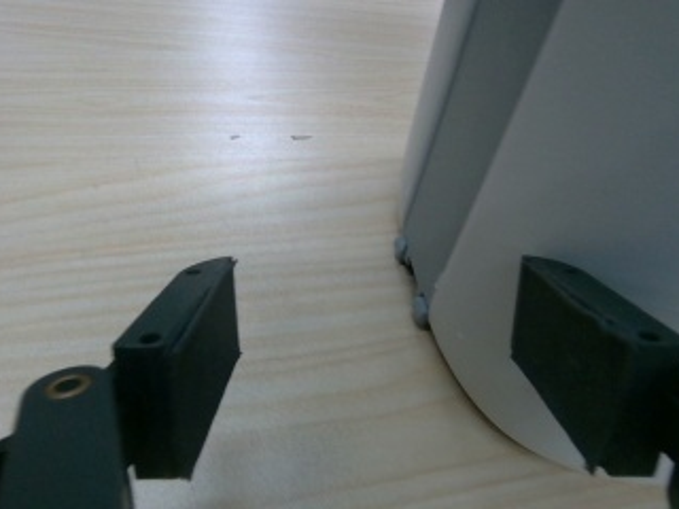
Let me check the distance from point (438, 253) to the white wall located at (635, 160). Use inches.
3.1 inches
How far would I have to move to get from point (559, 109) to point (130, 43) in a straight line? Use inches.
10.5 inches
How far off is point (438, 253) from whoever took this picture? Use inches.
5.9 inches
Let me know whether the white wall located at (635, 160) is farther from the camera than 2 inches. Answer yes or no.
yes
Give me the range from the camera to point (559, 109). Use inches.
3.1 inches
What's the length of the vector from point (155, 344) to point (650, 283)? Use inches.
3.4 inches
